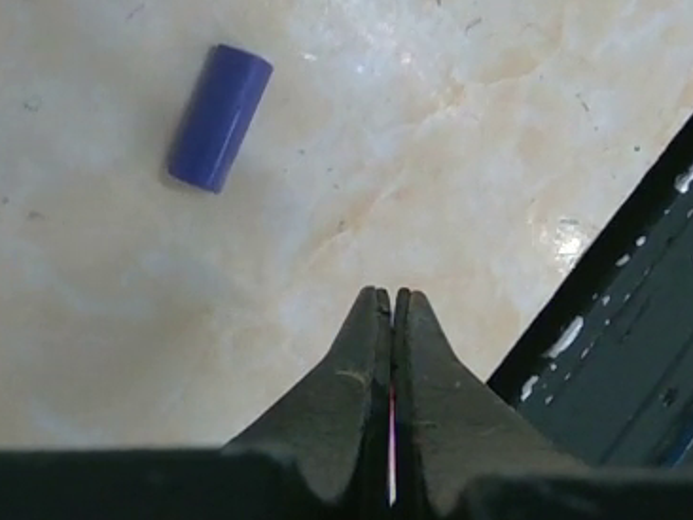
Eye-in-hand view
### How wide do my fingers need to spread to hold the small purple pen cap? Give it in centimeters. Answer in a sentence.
The real width of the small purple pen cap is roughly 1.3 cm.

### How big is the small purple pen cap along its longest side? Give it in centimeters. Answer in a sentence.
In real life, the small purple pen cap is about 3.1 cm long.

